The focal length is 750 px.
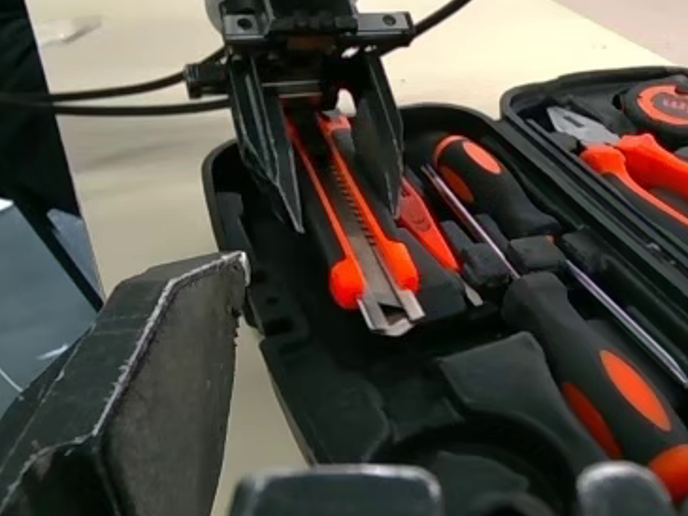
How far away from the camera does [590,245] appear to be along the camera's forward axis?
279mm

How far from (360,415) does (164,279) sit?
5.69 inches

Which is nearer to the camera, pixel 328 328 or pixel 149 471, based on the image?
pixel 149 471

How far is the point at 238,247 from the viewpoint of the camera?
0.898ft

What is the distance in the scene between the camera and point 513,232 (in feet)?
0.949

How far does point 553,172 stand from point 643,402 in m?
0.130

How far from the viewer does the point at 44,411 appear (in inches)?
2.53

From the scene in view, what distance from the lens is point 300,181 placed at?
0.928ft

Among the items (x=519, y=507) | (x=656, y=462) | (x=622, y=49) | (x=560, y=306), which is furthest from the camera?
(x=622, y=49)

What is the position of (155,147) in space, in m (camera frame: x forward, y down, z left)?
(0.400, -0.058, 0.096)

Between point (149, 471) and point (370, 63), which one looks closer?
point (149, 471)

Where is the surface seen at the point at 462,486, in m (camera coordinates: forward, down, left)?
(0.202, 0.063, -0.033)

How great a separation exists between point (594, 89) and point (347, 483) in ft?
1.277

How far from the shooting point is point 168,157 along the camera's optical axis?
0.390 meters

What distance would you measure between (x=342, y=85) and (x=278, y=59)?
34 mm

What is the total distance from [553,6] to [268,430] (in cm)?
47.1

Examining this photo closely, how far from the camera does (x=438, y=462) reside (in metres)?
0.209

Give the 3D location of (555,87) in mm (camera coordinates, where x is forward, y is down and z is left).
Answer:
(392, -93, -115)

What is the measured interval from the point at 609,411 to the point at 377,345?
8.0cm

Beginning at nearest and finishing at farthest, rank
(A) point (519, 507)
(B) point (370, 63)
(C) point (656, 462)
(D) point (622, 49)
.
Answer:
1. (A) point (519, 507)
2. (C) point (656, 462)
3. (B) point (370, 63)
4. (D) point (622, 49)

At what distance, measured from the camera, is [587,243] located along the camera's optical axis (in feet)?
0.919

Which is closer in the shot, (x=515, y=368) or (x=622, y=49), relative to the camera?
(x=515, y=368)

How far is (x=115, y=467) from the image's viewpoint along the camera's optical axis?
0.063m
